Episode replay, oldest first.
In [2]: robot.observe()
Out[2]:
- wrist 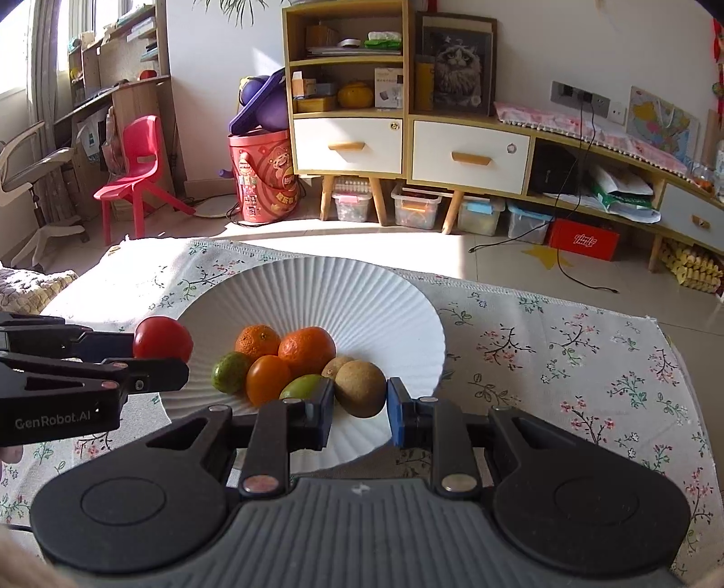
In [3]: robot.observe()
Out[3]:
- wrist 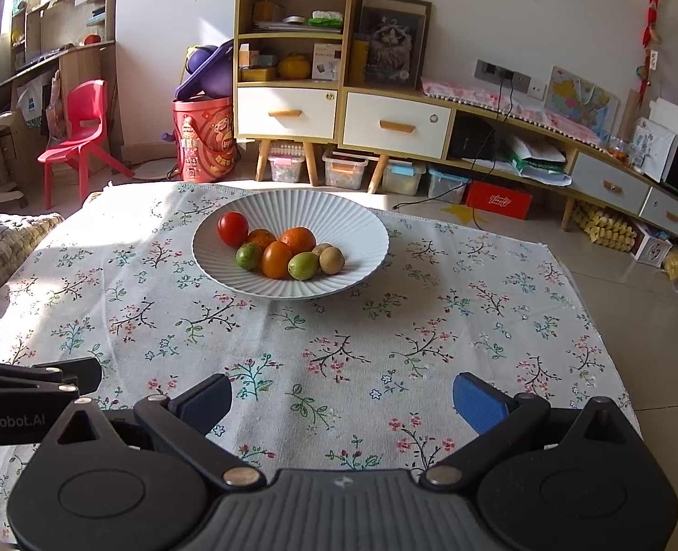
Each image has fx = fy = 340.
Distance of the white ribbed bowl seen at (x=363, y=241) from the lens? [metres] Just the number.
0.375
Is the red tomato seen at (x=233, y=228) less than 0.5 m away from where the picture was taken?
Yes.
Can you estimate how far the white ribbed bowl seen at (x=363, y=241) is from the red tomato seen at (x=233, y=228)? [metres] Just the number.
0.141
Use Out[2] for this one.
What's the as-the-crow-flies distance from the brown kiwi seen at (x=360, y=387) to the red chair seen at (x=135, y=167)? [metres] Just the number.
1.600
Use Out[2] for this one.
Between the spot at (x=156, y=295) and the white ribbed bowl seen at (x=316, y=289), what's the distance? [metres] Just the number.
0.197
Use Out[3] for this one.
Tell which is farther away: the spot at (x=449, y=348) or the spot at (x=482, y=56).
spot at (x=482, y=56)
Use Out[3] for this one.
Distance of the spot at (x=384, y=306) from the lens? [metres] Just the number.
0.346
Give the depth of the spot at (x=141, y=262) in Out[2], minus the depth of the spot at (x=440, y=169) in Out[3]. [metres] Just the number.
-0.867
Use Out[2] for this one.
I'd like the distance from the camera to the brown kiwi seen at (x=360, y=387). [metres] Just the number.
0.131
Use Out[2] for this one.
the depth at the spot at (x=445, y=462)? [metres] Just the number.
0.064
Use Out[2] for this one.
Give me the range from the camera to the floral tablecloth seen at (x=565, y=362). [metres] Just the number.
0.263
